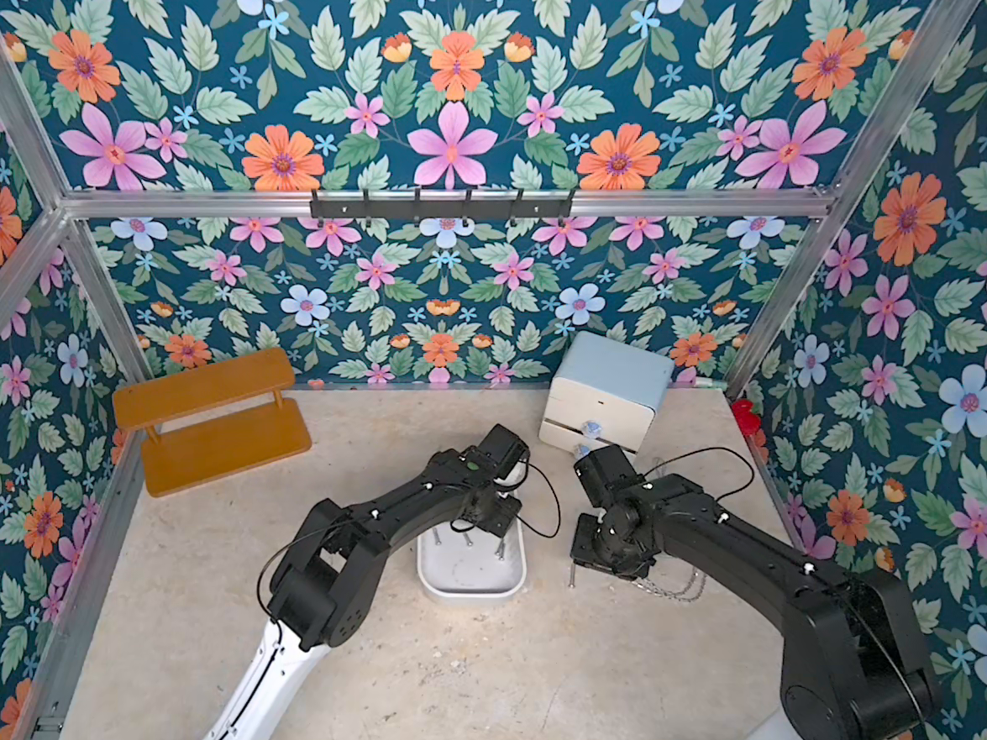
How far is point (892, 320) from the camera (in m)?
0.865
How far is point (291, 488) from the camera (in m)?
1.091
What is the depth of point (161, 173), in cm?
92.5
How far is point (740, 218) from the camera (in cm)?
98.8
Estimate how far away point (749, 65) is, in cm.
81.7
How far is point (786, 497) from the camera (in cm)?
110.3
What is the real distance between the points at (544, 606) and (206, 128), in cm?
85.8
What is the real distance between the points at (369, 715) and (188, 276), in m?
0.764
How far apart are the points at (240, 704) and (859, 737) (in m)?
0.543
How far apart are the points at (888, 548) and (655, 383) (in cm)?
39.9
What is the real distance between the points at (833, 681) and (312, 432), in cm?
87.7
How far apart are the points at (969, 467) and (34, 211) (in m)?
1.311
